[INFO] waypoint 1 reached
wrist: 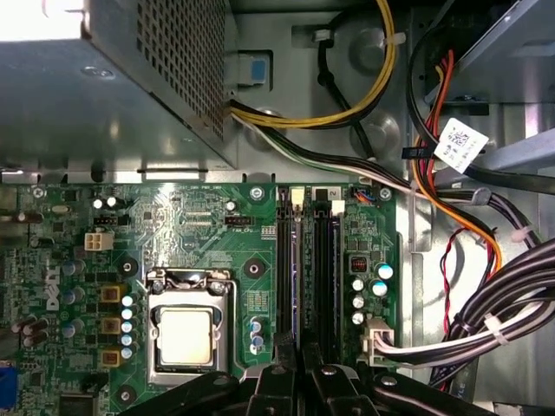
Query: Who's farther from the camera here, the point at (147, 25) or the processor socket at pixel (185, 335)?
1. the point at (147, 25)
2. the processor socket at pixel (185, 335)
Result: 2.
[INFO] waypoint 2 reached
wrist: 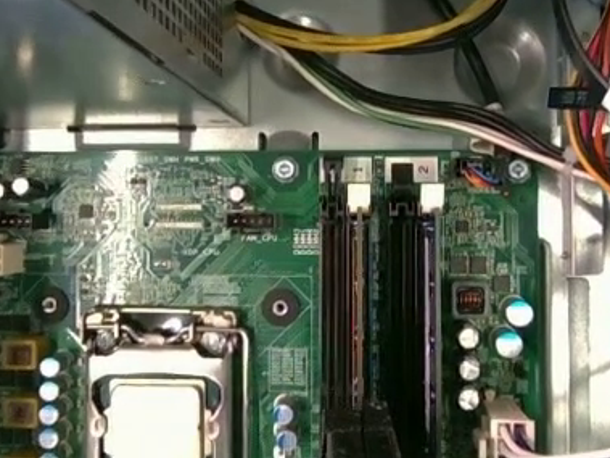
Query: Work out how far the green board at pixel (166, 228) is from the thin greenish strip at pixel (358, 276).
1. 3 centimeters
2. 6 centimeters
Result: 2.
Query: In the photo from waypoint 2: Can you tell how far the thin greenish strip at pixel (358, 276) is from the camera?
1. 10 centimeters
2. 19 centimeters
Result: 2.
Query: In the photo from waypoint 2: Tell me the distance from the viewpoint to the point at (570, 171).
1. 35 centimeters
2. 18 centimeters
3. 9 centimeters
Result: 2.
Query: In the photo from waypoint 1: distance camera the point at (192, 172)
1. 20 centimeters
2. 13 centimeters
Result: 1.
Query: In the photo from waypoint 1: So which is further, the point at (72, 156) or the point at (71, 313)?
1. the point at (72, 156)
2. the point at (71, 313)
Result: 2.
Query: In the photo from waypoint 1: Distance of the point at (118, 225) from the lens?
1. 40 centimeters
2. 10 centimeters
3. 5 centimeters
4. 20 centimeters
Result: 4.
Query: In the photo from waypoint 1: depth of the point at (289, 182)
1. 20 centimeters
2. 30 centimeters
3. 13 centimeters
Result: 1.
